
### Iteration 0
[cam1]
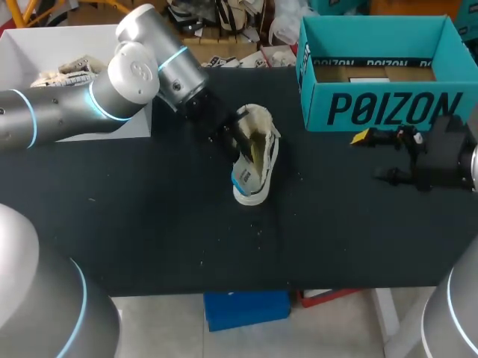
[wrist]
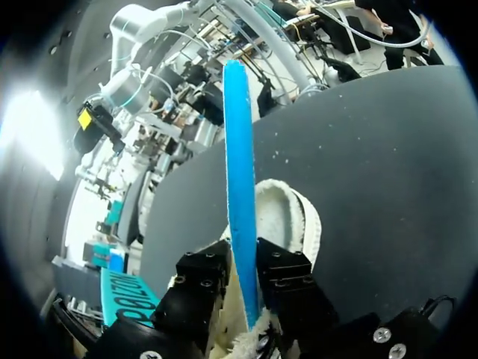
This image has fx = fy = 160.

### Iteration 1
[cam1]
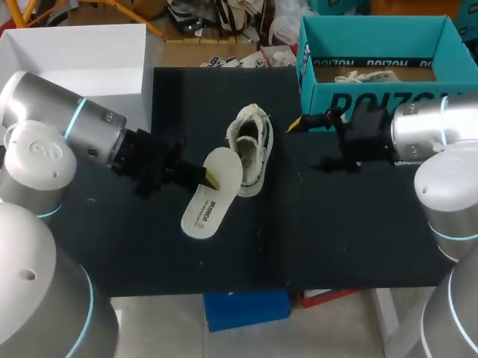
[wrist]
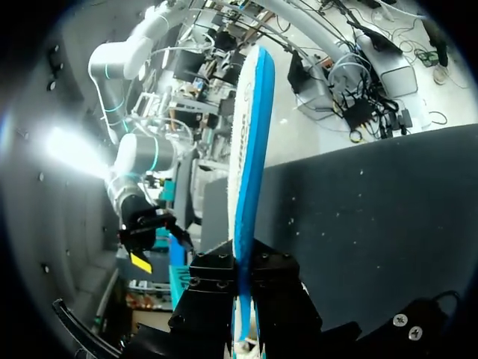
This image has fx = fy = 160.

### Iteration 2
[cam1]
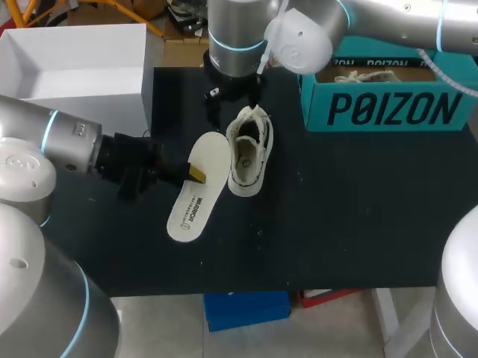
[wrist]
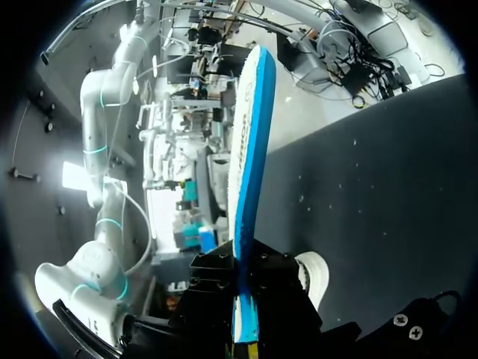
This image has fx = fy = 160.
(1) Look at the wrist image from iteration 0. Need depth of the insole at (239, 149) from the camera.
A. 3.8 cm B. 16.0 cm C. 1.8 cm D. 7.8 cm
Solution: D. 7.8 cm
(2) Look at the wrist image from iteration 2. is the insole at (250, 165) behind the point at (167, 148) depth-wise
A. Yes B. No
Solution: B. No
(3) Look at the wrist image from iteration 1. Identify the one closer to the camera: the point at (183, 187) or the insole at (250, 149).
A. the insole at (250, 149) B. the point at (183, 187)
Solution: A. the insole at (250, 149)
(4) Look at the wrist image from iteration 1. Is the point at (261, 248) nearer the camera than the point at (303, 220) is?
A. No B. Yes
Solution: B. Yes
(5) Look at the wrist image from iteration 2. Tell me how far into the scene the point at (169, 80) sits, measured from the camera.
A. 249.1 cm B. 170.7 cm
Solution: B. 170.7 cm
